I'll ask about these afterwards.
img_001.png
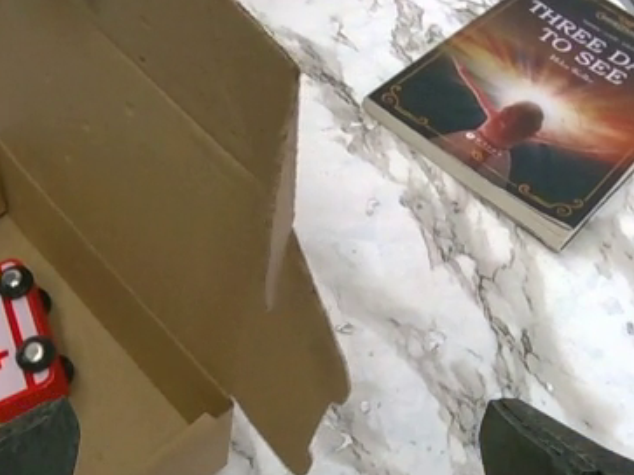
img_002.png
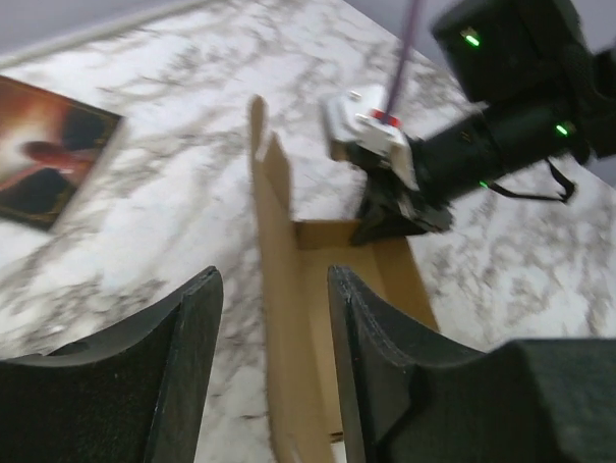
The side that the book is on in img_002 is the left.
